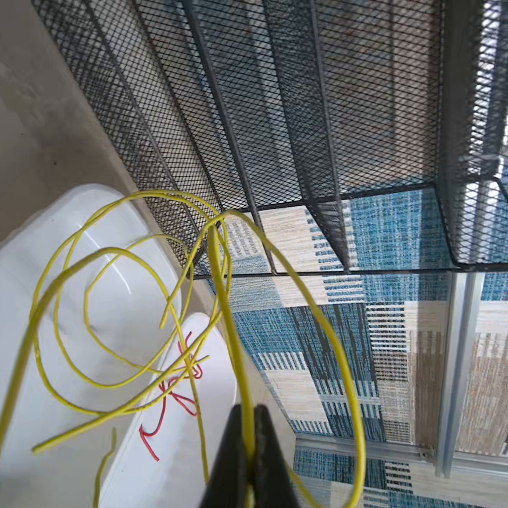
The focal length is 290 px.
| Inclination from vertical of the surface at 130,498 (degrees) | 86 degrees |
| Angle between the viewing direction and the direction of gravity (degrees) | 67 degrees |
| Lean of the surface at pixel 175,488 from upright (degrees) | 10 degrees |
